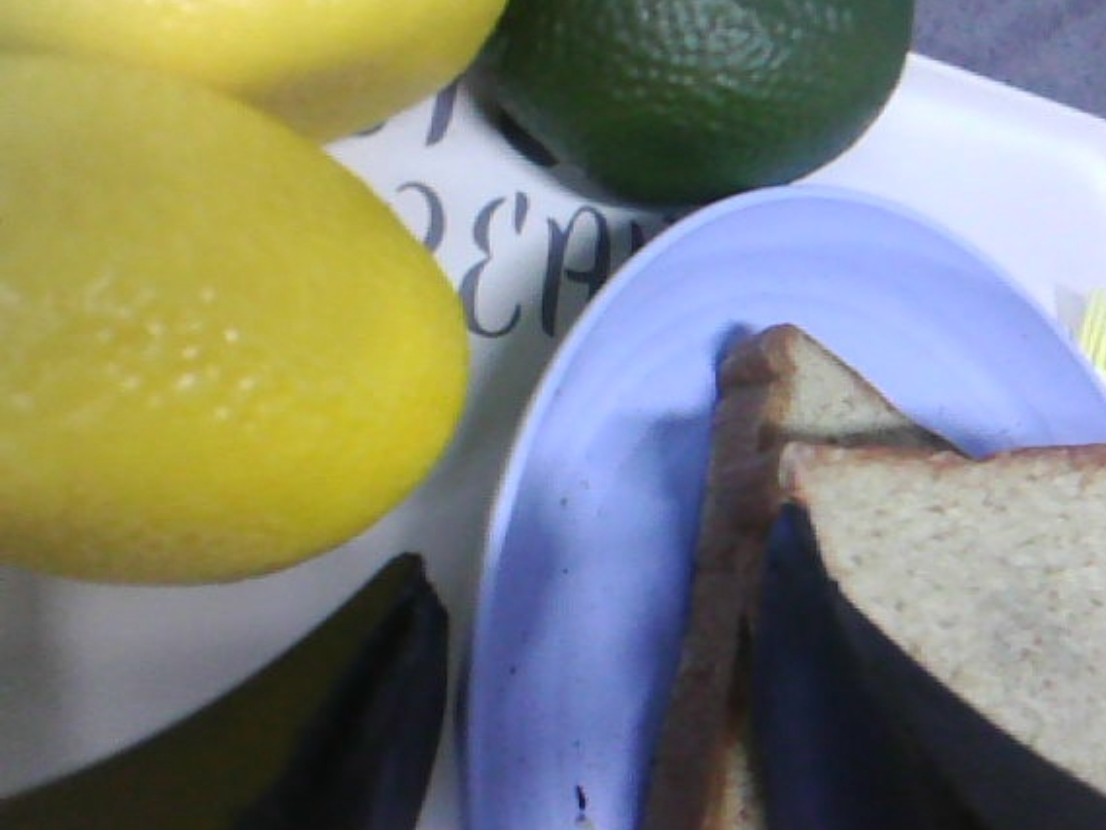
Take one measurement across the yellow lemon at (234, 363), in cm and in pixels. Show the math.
Actual size ≈ 4.9 cm
Edge pixels: (234, 102), (234, 580)
Apparent size = 580 − 102 = 478 px
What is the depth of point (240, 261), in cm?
8.7
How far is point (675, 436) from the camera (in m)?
0.198
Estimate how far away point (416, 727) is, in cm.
11.0
